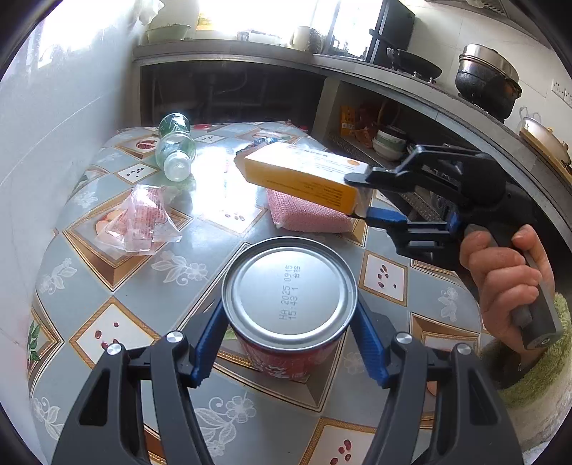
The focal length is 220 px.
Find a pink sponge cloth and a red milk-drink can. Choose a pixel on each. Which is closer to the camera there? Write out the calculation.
Pink sponge cloth: pixel (292, 214), depth ≈ 25.4 cm
Red milk-drink can: pixel (289, 291), depth ≈ 9.5 cm
Comparison: 9.5 < 25.4
Closer to the camera: red milk-drink can
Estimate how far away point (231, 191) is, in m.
0.312
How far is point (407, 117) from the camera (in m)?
1.077
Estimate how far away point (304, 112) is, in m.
1.367
